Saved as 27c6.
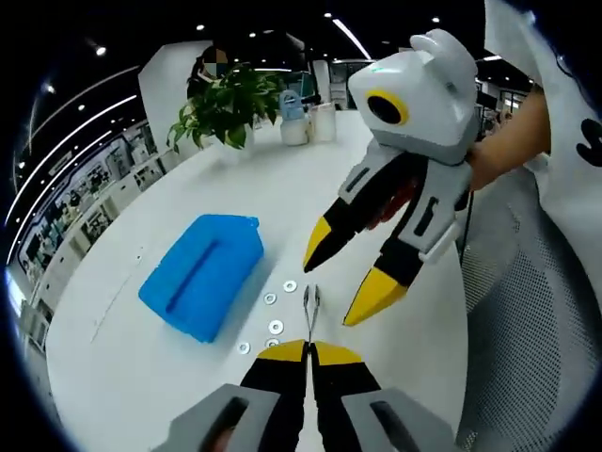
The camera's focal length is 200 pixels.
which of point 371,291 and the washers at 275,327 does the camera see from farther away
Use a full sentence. From the camera's viewpoint, the farther of point 371,291 and the washers at 275,327 is the washers at 275,327.
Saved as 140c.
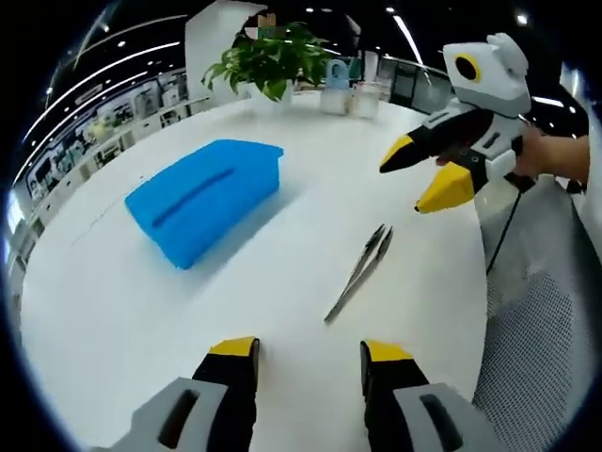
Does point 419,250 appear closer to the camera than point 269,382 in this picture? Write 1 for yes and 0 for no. 0
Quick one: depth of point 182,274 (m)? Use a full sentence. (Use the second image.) In camera coordinates, point 182,274 has a depth of 0.157 m.
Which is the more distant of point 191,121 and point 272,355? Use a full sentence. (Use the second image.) Comparing how far point 191,121 and point 272,355 are from the camera, the farther is point 191,121.
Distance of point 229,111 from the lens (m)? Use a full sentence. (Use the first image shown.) The z-distance from the camera to point 229,111 is 0.446 m.
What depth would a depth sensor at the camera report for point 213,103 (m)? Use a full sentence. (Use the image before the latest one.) The camera sees point 213,103 at a depth of 0.424 m.
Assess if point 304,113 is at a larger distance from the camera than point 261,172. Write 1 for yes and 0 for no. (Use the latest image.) 1
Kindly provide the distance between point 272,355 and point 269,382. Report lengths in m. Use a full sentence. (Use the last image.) From point 272,355 to point 269,382 it is 0.021 m.
